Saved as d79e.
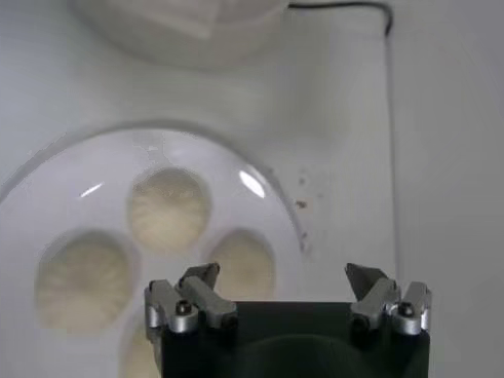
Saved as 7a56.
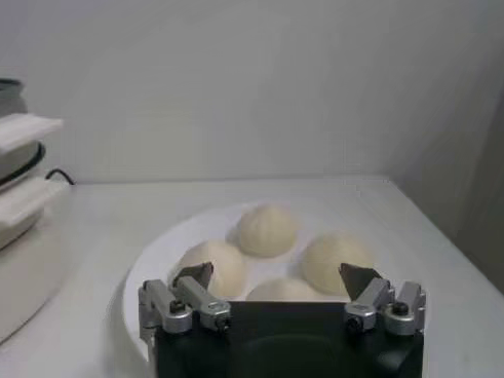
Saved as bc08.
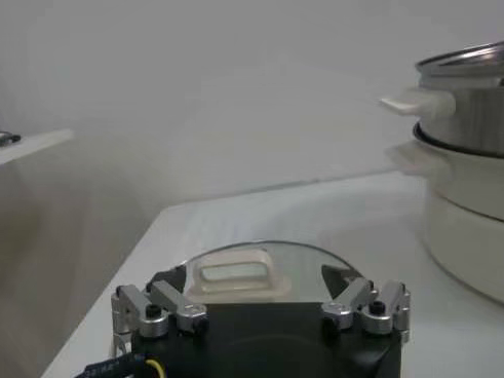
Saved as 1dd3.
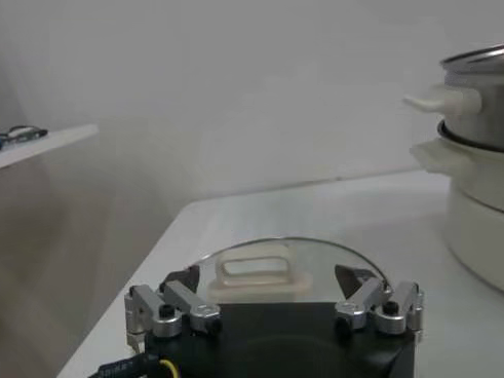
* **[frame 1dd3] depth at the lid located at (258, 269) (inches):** 14.6
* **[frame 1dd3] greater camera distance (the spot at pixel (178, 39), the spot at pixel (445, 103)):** spot at pixel (178, 39)
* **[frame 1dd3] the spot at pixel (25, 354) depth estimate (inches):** 40.1
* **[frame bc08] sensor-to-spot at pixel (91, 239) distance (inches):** 31.5
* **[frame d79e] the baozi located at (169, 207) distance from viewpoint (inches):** 14.5
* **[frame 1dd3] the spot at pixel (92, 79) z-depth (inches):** 27.7
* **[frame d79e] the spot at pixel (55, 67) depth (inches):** 14.3
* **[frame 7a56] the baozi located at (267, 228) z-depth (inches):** 16.9
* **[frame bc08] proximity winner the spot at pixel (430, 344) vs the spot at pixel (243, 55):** spot at pixel (430, 344)
